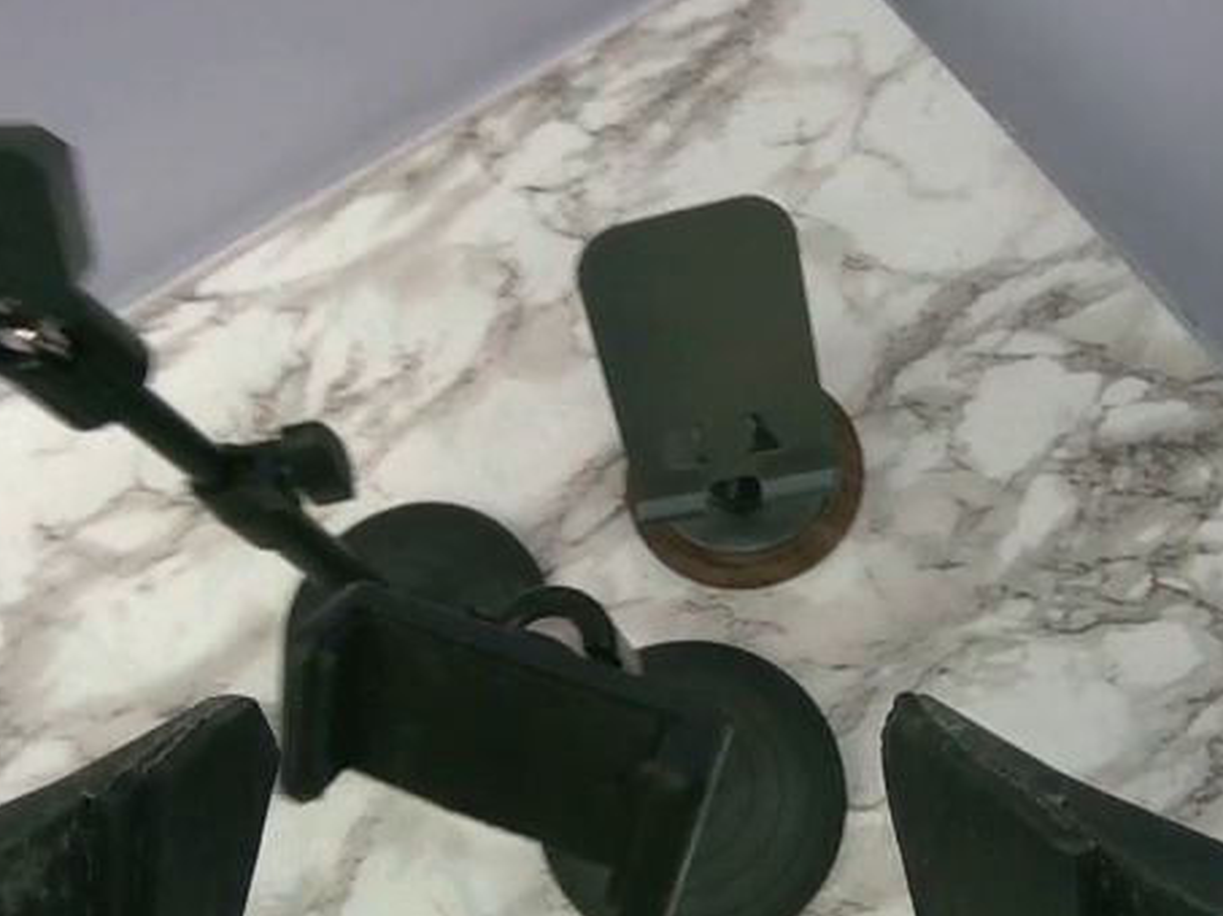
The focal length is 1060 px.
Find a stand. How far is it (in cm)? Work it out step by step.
Pixel: (746, 458)
Endpoints: (618, 421), (816, 377)
Size in pixels = sqrt((816 - 618)**2 + (421 - 377)**2) = 203 px
Actual size ~ 6.5 cm
Depth = focal length * actual size / size in pixels = 1060 * 6.5 / 203 = 33.9 cm
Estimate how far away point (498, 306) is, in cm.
47.3
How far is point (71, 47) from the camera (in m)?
0.416
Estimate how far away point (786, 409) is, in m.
0.345
